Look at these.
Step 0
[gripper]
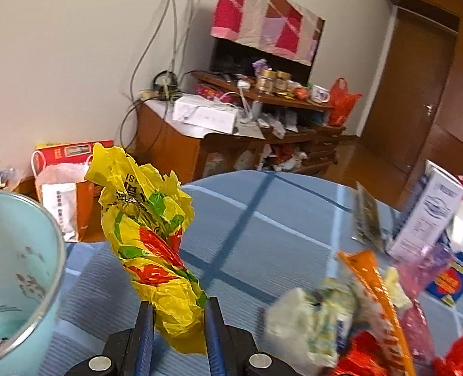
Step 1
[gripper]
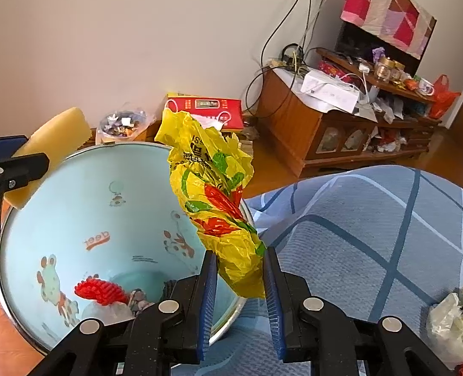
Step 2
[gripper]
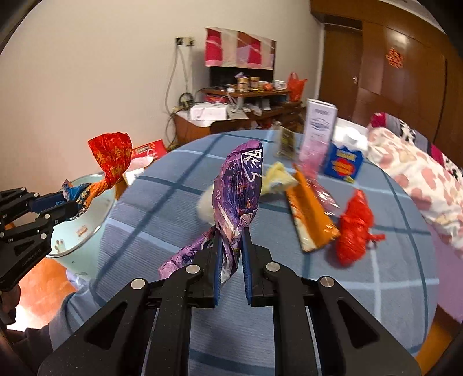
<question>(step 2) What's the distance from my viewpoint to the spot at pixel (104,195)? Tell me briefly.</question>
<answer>About 362 mm.</answer>
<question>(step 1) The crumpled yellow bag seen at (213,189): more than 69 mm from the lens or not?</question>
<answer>Yes</answer>
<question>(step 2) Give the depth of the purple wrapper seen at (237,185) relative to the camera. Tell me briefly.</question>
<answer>About 116 mm.</answer>
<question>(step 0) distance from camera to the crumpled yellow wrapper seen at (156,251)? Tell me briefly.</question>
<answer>About 127 mm.</answer>
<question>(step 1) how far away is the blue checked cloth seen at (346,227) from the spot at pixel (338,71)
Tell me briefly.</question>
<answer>Best guess: 1295 mm.</answer>
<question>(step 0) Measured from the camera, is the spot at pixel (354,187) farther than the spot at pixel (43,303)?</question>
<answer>Yes</answer>
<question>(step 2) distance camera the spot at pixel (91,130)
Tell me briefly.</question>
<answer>953 mm from the camera.</answer>
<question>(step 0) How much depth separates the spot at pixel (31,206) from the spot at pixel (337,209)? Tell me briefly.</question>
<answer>by 142 mm</answer>
